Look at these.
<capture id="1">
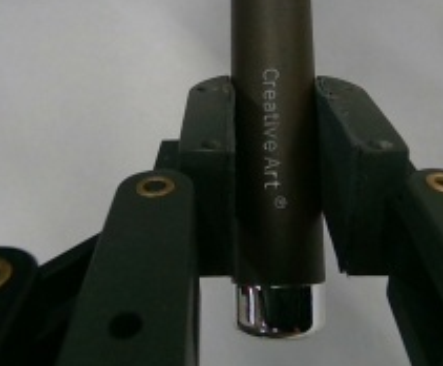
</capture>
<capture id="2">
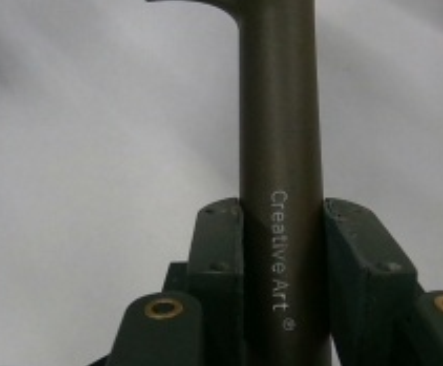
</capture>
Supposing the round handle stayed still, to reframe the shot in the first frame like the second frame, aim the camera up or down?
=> Up
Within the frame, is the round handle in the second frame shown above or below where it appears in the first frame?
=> Below
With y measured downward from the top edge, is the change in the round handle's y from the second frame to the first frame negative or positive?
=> Negative
